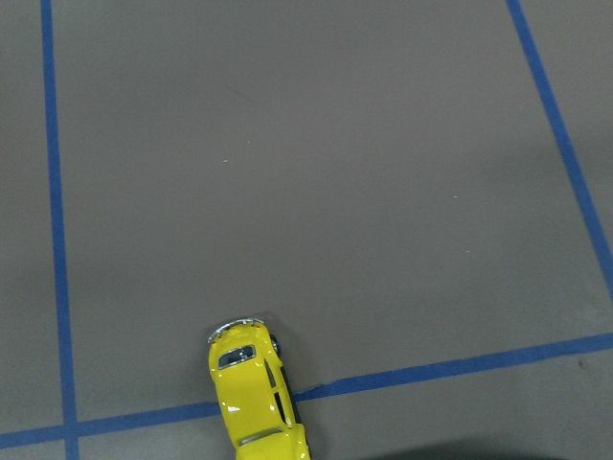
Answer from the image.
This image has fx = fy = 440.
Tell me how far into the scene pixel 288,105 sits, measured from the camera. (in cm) Maybe 35.9 cm.
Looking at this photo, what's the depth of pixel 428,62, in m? Maybe 0.355 m.
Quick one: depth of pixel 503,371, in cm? About 30.0 cm from the camera.
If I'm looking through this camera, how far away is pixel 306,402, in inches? Somewhere near 12.1 in.
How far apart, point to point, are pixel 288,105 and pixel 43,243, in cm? roughly 22.5 cm
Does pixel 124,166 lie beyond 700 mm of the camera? no
